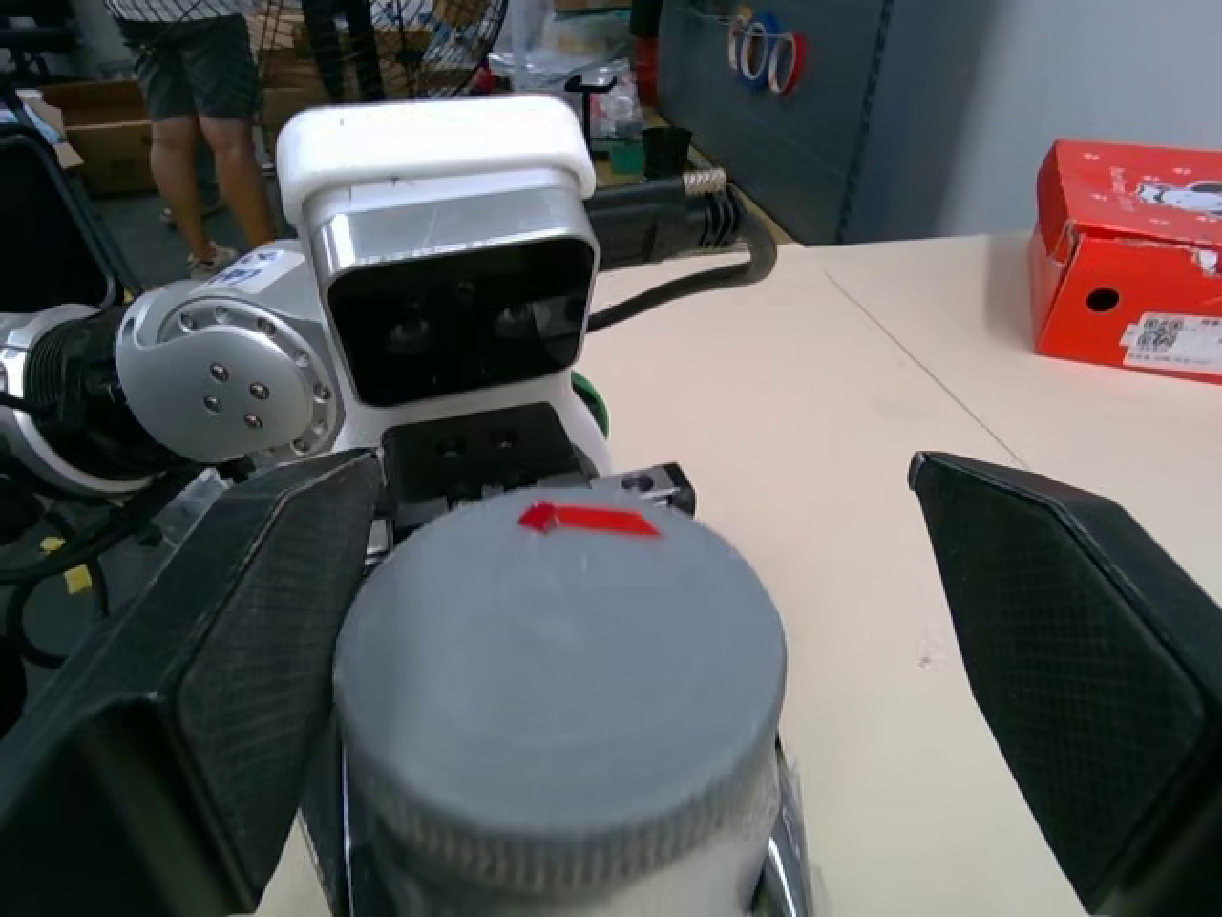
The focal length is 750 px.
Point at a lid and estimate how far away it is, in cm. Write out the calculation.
Position in the image: (560, 658)
Endpoints: (335, 702), (781, 702)
Span in pixels = 781 - 335 = 446 px
Physical span ≈ 4.4 cm
Depth = focal length × physical span / span in pixels = 750 × 4.4 / 446 = 7.4 cm
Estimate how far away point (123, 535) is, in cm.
27.1
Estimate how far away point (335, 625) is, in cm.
8.0
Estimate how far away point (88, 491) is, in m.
0.251
